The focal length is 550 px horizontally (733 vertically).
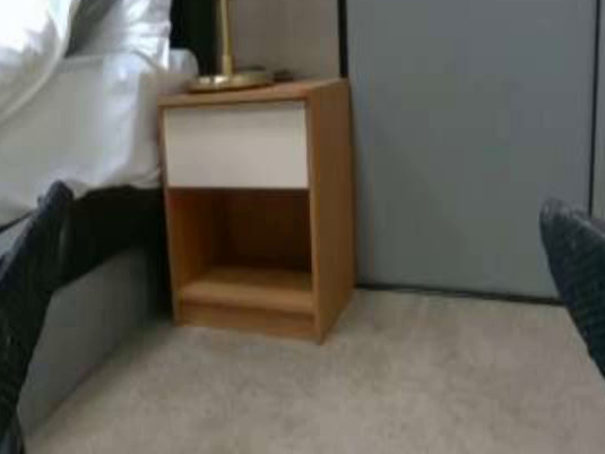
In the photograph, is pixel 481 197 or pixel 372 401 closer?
pixel 372 401

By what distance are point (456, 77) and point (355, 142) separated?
0.27 m

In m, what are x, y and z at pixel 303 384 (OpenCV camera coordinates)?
(0.000, 0.235, 1.104)

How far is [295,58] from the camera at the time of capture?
1414mm

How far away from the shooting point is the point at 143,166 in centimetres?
119.9

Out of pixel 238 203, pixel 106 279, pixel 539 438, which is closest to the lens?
pixel 539 438

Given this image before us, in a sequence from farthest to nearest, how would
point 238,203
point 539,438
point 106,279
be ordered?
1. point 238,203
2. point 106,279
3. point 539,438

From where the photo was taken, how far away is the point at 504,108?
1299mm

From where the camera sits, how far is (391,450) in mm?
914

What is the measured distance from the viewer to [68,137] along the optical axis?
102.5cm

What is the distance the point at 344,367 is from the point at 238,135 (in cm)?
42.7

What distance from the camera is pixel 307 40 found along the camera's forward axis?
1.39 metres

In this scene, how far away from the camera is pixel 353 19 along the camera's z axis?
1366mm

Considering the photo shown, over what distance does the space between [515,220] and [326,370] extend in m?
0.55

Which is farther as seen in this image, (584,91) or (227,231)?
(227,231)

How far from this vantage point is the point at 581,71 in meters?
1.23

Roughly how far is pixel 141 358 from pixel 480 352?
734 mm

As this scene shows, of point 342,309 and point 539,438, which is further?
point 342,309

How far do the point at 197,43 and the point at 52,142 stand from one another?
59.6 centimetres

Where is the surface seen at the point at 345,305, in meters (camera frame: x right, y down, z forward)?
(0.105, 0.148, 1.406)

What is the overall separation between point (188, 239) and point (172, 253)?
0.227 feet

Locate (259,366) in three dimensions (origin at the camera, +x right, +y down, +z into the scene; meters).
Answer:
(-0.093, 0.223, 1.176)

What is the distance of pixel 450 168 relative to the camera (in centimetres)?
136.6
